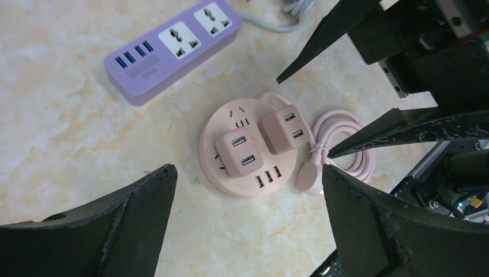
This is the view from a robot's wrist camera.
Where does the round socket lie, in cm, relative to the point between the gripper's closed fingertips? Use camera axes x forward, y left, z up. [12.5, 0.5, 4.7]
Estimate the plug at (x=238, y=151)'s position minus the fingertip point, component-wise along the camera axes x forward, y left, z up, in cm. [6.5, 0.9, 0.8]
